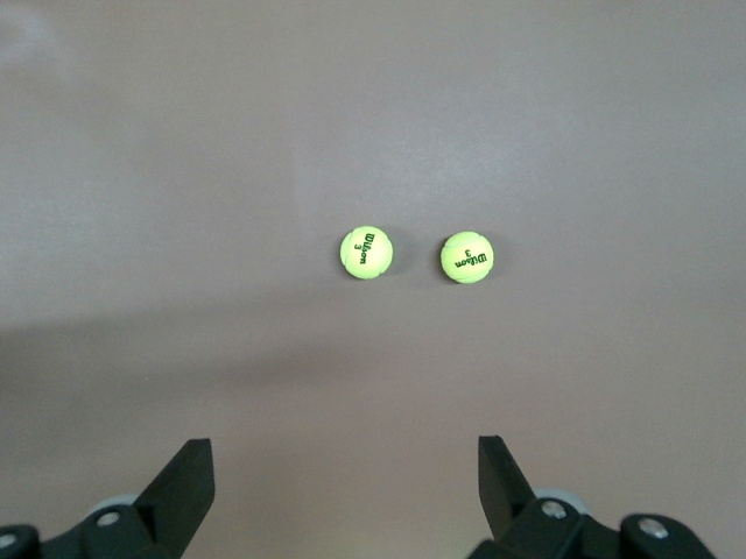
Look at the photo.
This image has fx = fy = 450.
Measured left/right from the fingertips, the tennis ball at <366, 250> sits 3mm to the right.
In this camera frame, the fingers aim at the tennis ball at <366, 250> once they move up.
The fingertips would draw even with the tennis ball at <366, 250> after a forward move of 412mm.
